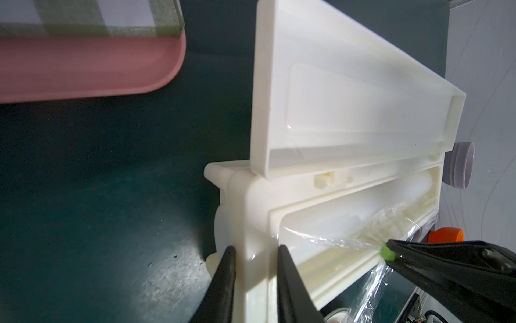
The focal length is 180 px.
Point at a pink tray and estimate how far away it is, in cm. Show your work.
Position in the image: (49, 69)
Edges: (91, 37), (93, 96)
Span in pixels = sqrt((93 - 91)**2 + (96 - 37)**2) = 59 px
Physical span ~ 3.0 cm
Distance = focal length * physical span / span in pixels = 180 * 3.0 / 59 = 9.2 cm
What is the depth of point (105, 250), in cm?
11.5
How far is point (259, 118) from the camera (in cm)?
7.8
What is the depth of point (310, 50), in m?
0.10
